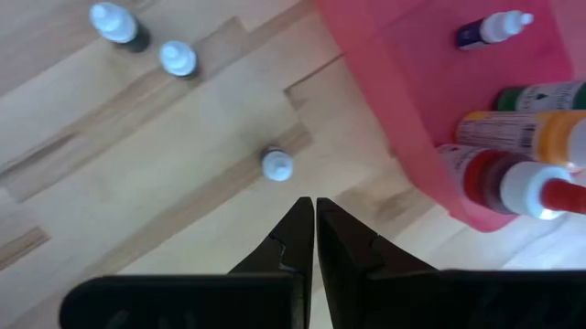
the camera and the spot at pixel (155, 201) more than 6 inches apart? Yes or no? yes
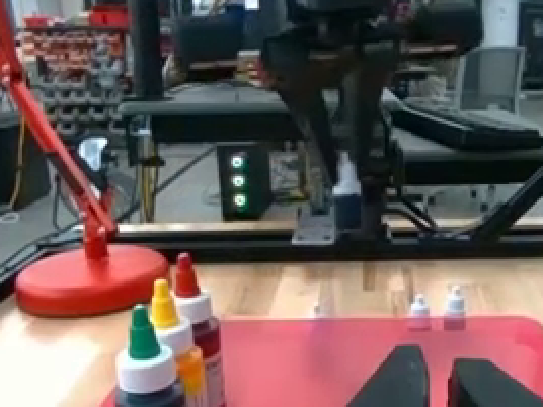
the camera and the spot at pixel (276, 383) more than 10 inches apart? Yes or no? yes
